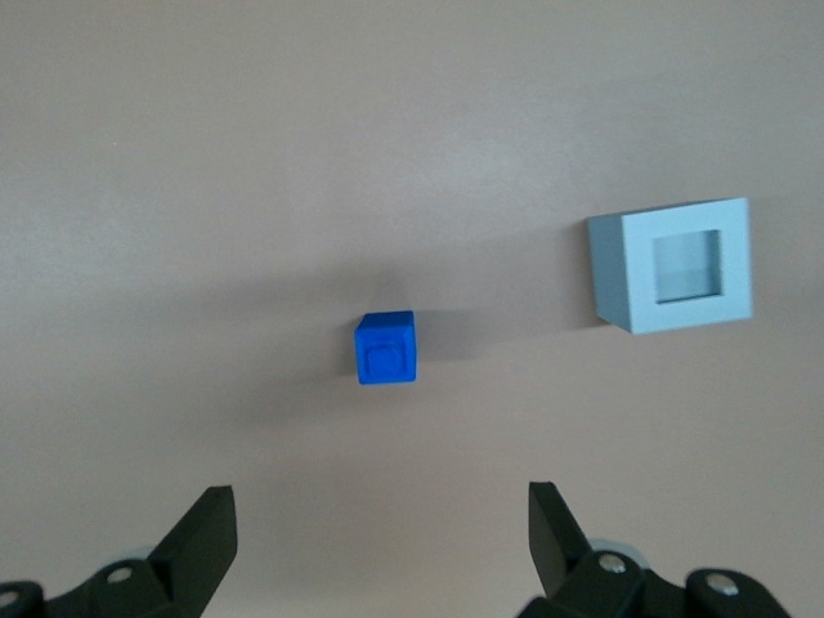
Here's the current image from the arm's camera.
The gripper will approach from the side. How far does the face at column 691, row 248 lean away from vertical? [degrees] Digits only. 84
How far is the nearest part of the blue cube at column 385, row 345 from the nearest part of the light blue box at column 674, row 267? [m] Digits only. 0.158
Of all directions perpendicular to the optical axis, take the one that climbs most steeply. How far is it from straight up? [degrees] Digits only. 80
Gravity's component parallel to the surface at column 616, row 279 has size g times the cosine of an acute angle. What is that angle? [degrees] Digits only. 1
